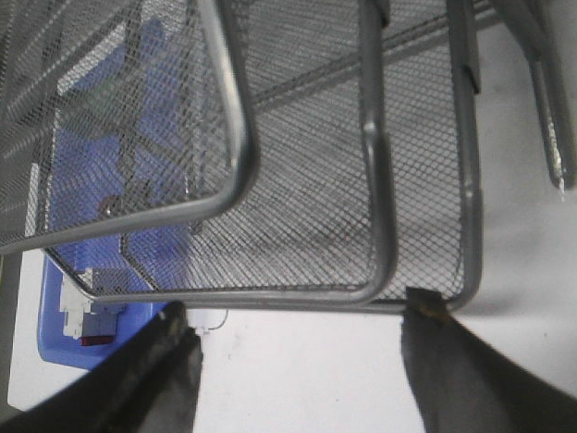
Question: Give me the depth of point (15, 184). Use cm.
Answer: 24.9

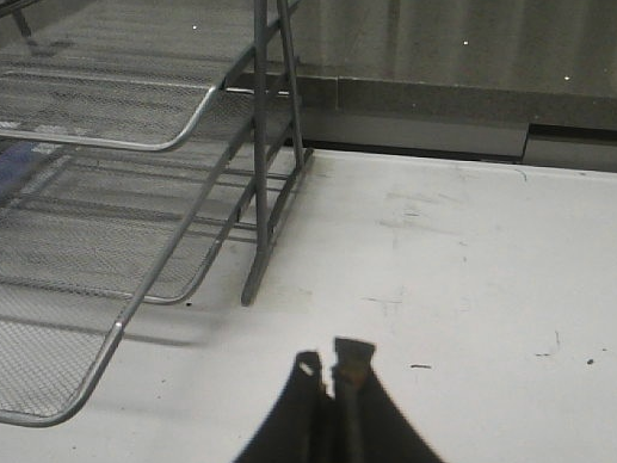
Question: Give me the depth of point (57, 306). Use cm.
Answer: 49.8

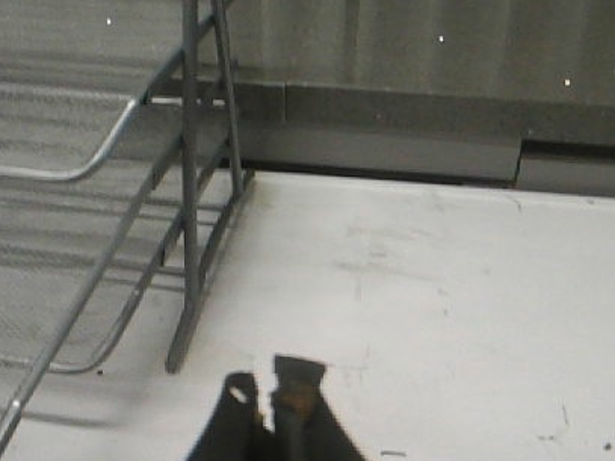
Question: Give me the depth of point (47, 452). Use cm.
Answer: 43.5

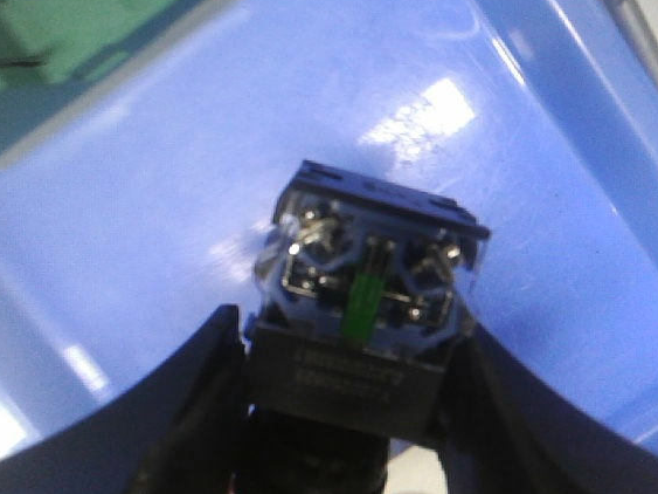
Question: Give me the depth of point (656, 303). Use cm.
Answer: 22.8

